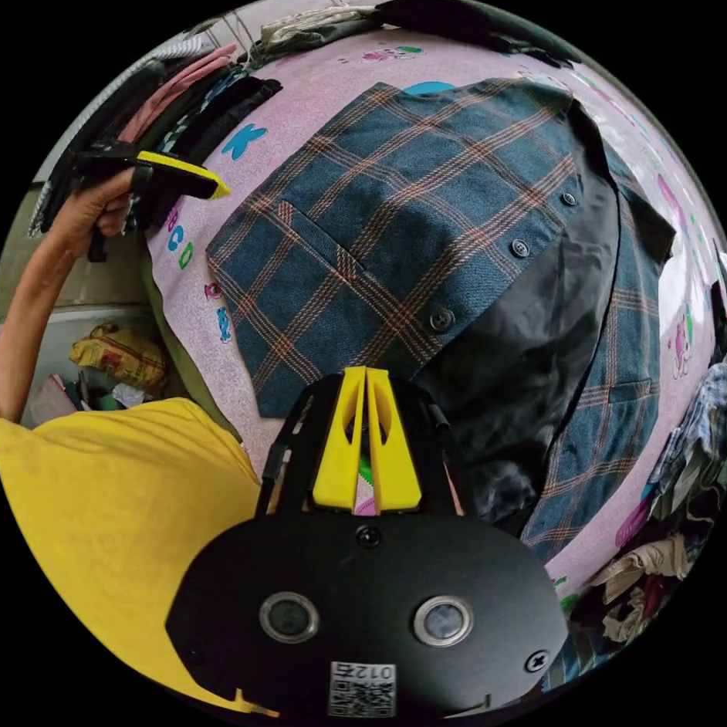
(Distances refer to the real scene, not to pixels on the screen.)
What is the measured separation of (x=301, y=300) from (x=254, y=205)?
0.162m

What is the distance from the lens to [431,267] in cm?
16.7

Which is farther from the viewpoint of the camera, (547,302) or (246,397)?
(246,397)

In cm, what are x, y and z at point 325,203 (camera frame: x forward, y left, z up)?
(19.9, 4.2, 17.7)

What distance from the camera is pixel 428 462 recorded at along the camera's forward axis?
6.7 centimetres

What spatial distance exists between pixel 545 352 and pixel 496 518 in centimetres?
19.2

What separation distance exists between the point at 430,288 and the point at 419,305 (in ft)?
0.056

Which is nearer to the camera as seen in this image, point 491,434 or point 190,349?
point 491,434

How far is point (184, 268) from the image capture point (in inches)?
10.47

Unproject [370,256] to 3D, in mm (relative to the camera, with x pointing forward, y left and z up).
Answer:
(190, -7, 101)

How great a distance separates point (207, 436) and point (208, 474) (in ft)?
0.209

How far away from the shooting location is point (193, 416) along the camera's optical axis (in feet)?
0.903

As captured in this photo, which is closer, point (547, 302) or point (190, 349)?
point (547, 302)

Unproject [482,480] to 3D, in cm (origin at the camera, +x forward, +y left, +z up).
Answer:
(18.5, -12.4, -12.1)

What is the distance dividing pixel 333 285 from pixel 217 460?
290 millimetres

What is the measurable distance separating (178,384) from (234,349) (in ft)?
0.581

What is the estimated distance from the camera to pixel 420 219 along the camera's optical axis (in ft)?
0.543

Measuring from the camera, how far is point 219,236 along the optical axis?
0.784ft

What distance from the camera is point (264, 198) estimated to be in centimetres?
21.5

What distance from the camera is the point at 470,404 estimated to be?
183mm

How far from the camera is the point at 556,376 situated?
0.498ft
